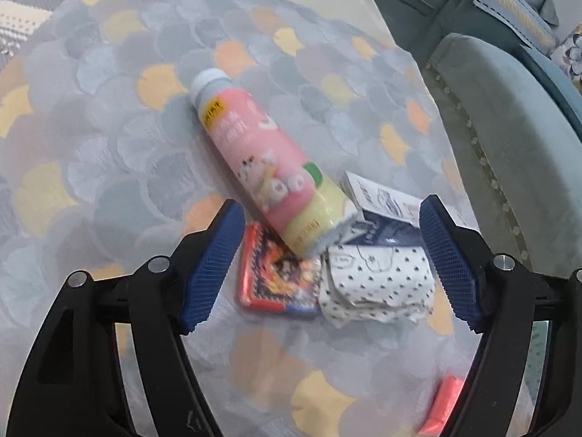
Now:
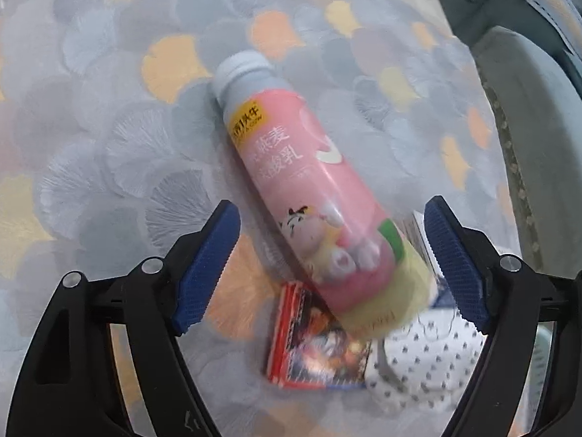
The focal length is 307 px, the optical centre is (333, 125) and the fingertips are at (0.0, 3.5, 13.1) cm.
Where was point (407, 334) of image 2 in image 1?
[351, 265]
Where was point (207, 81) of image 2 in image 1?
[185, 95]
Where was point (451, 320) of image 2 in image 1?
[391, 256]
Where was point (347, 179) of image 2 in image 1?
[291, 151]
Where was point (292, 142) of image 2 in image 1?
[242, 119]
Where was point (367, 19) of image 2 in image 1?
[310, 40]
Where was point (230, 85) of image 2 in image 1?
[200, 92]
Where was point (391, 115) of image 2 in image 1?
[332, 111]
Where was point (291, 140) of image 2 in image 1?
[242, 118]
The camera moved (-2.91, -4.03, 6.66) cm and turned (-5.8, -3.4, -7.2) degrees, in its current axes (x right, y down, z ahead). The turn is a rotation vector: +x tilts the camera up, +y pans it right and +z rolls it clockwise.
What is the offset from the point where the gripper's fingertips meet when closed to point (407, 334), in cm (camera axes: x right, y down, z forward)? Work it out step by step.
Same point in image 1: (351, 265)
Lens distortion: too large to triangulate
Estimated depth ≈ 14.0 cm
Right of the camera ≈ 4.2 cm
Down from the camera ≈ 11.8 cm
Offset = (right, down, depth) - fingertips = (4.2, 11.8, 14.0) - (0.0, 3.5, 13.1) = (4.2, 8.3, 0.9) cm
Between the fingers? no
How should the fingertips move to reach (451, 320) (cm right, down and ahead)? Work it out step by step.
Same point in image 1: (391, 256)
Lens distortion: too large to triangulate
Estimated depth ≈ 15.2 cm
Right of the camera ≈ 7.4 cm
Down from the camera ≈ 12.1 cm
Offset = (right, down, depth) - fingertips = (7.4, 12.1, 15.2) - (0.0, 3.5, 13.1) = (7.4, 8.6, 2.1) cm
Between the fingers? no
